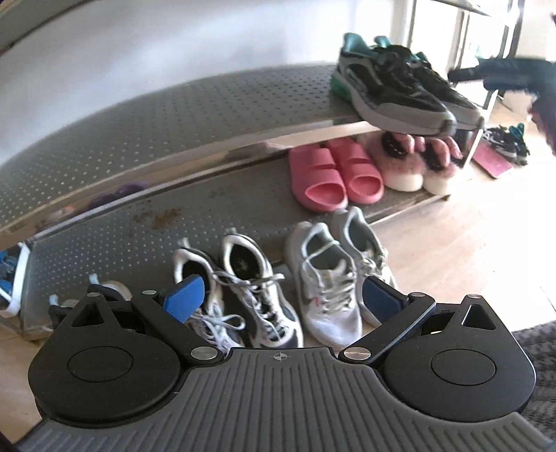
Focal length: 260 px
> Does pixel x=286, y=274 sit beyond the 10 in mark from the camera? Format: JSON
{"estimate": true}
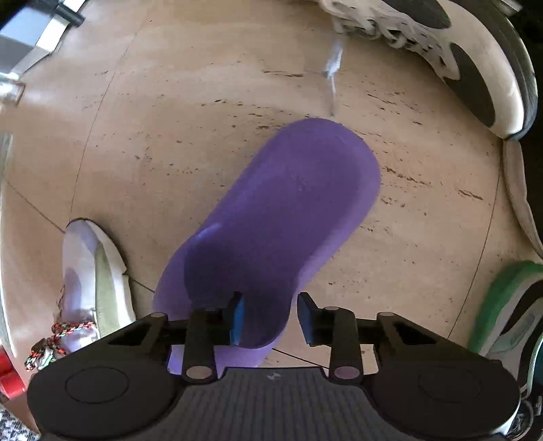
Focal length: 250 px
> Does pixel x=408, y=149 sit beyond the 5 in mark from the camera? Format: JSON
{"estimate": true}
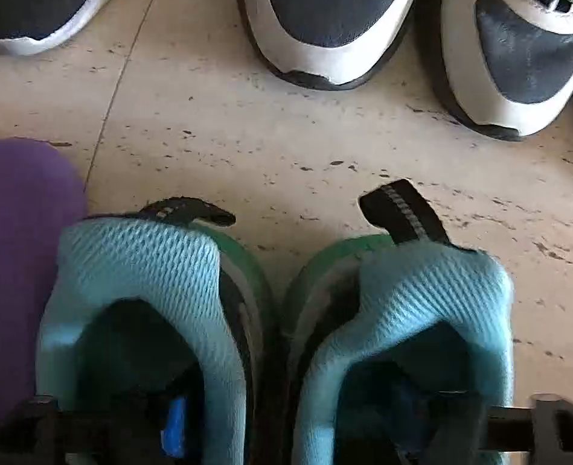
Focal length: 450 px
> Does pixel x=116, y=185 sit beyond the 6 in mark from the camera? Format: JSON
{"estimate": true}
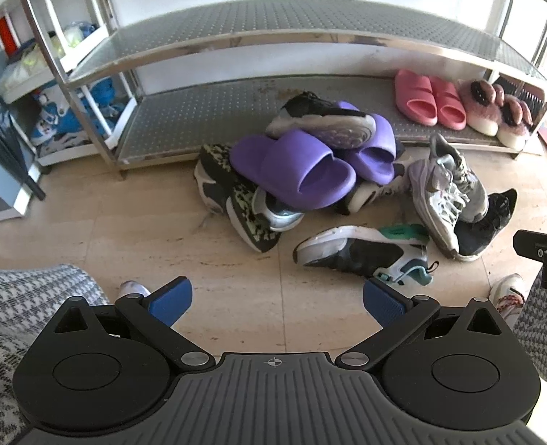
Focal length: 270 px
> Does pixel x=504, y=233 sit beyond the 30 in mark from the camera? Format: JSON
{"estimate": false}
